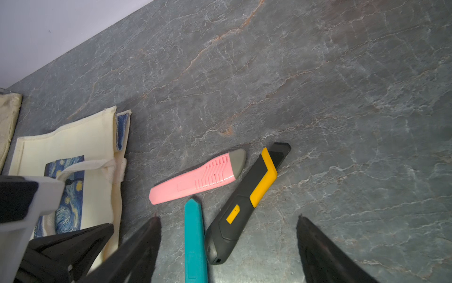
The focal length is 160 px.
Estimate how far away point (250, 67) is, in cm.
22.5
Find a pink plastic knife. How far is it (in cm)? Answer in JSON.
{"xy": [196, 179], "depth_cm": 21.0}
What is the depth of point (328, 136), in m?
0.18
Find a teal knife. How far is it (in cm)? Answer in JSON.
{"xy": [194, 235], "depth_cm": 19.7}
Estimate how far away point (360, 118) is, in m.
0.17
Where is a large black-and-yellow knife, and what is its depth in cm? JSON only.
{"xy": [242, 208], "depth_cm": 17.7}
